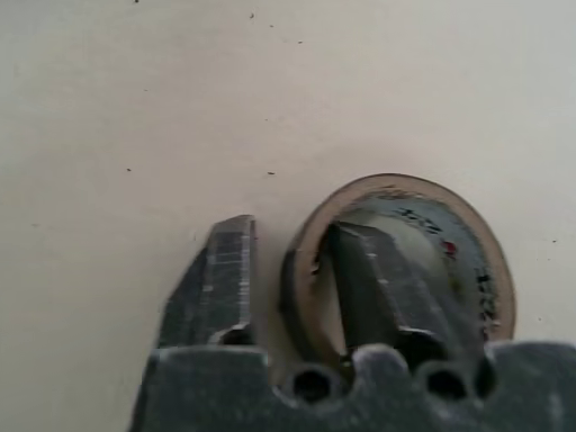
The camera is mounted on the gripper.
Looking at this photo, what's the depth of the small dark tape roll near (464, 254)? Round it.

~0.11 m

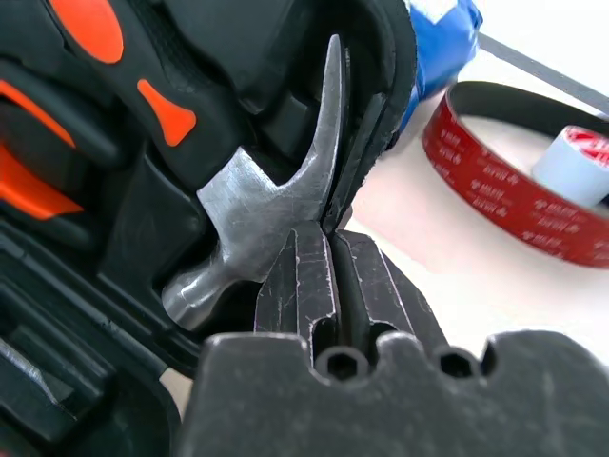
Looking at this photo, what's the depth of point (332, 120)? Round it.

~0.09 m

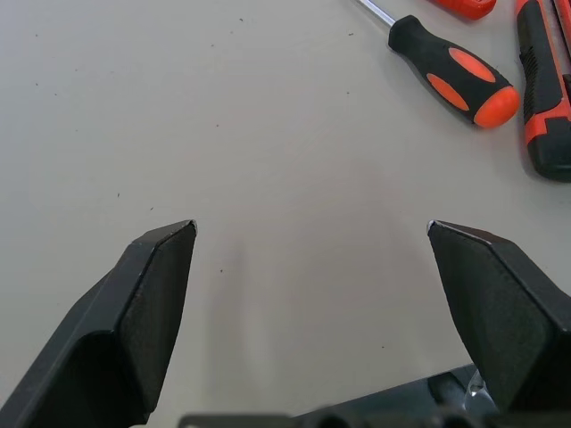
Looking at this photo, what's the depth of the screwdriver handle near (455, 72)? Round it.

~0.18 m

